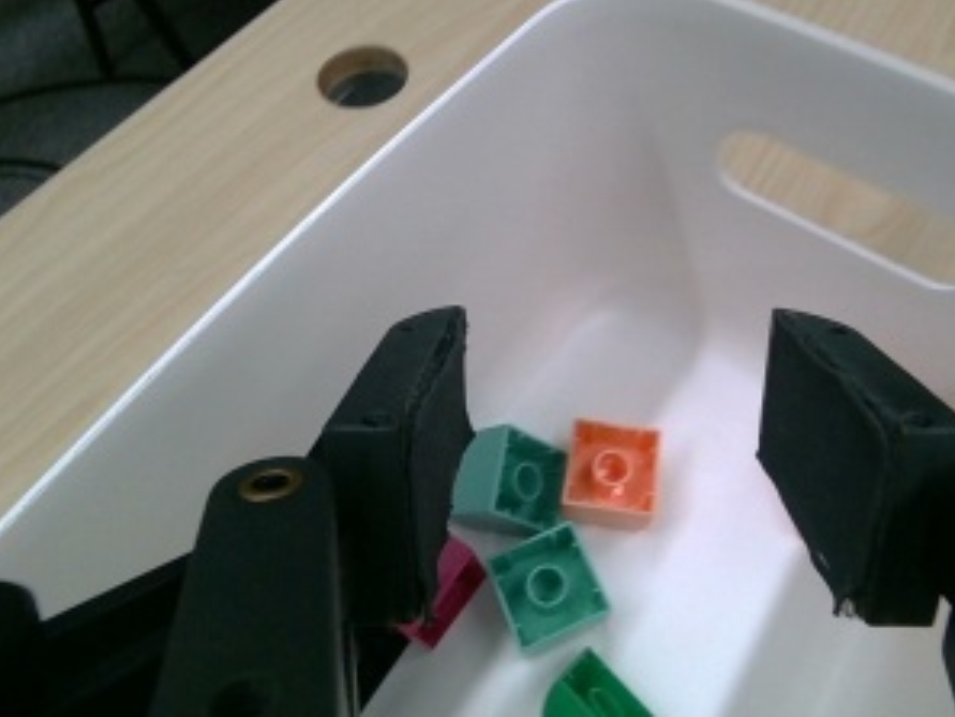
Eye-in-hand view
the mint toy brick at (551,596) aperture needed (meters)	0.031
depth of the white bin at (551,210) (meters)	0.232
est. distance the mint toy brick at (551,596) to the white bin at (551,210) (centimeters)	12.6
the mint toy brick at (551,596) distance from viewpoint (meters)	0.226
